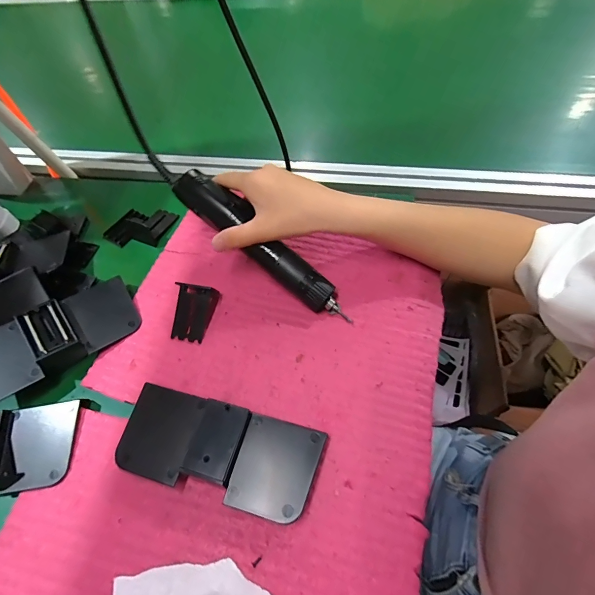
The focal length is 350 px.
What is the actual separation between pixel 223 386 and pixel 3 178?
449 mm

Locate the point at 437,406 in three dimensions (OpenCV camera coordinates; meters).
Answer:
(0.365, 0.286, 0.917)

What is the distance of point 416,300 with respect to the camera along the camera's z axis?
364 mm

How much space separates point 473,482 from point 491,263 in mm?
243

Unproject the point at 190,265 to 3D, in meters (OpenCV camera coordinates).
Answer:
(-0.124, -0.036, 0.404)

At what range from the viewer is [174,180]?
371 millimetres

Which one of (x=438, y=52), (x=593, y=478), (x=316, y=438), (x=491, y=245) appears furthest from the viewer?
(x=438, y=52)

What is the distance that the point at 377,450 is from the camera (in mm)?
286

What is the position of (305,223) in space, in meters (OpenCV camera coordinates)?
(0.007, -0.068, 0.327)

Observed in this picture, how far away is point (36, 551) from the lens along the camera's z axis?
26.1 cm

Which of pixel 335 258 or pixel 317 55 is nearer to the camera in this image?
pixel 335 258

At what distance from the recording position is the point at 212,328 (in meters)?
0.358

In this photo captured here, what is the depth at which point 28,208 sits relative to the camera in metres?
0.494

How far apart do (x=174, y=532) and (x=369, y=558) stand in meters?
0.149

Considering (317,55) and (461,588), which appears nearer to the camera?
(461,588)

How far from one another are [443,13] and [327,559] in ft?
3.292

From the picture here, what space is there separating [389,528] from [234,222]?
0.296 meters

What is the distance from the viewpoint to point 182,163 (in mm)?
524

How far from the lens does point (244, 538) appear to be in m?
0.260

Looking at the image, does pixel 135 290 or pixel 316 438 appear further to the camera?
pixel 135 290

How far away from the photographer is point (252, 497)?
252mm

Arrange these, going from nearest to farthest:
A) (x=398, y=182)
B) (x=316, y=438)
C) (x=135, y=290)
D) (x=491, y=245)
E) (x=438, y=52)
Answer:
(x=316, y=438)
(x=491, y=245)
(x=135, y=290)
(x=398, y=182)
(x=438, y=52)

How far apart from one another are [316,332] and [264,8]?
2.695ft
